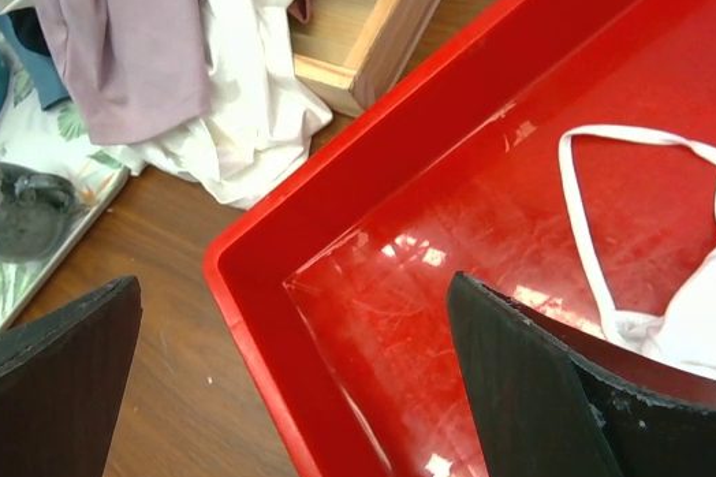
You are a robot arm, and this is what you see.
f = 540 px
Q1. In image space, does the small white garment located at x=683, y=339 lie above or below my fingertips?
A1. Below

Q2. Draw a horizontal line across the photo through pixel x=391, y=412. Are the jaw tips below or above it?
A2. Above

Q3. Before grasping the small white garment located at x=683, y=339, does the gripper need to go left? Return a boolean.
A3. False

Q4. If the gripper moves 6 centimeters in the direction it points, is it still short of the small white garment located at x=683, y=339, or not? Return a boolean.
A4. False

